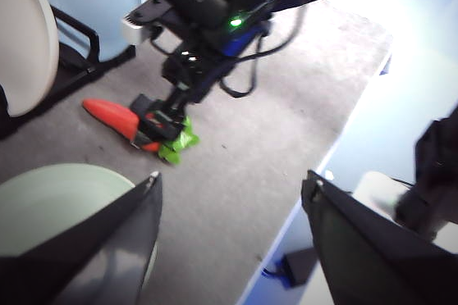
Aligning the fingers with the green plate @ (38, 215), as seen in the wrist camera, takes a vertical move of 18.4 cm down.
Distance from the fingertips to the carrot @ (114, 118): 40.1 cm.
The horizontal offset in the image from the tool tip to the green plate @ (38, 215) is 21.6 cm to the left.
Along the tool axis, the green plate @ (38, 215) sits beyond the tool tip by 23.3 cm.
